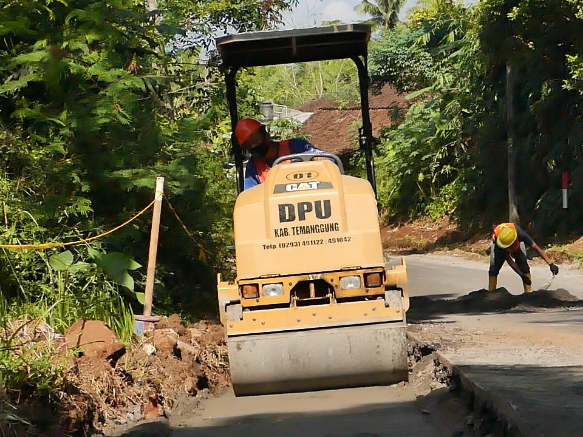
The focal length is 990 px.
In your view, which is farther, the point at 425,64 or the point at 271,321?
the point at 425,64

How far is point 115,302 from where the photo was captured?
34.3 ft

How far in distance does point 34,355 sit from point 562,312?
734 centimetres

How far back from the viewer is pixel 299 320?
773 cm

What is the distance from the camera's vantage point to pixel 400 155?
3889cm

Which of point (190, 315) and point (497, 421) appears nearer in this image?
point (497, 421)

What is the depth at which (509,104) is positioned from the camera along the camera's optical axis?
93.8 feet

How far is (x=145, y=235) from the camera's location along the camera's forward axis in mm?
11614

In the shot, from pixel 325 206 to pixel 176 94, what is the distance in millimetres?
13054

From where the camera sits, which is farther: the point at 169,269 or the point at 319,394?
the point at 169,269

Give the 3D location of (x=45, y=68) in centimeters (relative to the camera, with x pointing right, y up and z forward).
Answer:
(-258, 158, 1047)

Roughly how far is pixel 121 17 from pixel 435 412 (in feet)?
20.0

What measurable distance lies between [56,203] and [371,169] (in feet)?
10.9

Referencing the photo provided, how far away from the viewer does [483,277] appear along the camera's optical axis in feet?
66.4

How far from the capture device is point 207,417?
27.3ft

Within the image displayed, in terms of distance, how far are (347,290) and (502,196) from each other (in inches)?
968

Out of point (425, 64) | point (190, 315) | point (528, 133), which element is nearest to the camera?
point (190, 315)

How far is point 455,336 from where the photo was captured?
34.0 feet

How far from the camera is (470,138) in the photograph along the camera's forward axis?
34.4 metres

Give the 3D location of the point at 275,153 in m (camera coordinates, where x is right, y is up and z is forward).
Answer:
(-0.15, 0.62, 9.39)

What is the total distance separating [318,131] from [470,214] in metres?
21.5

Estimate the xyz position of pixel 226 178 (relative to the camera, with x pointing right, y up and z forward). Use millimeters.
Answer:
(-1067, 667, 16351)

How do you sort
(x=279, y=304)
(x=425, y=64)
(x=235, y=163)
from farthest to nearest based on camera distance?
1. (x=425, y=64)
2. (x=235, y=163)
3. (x=279, y=304)
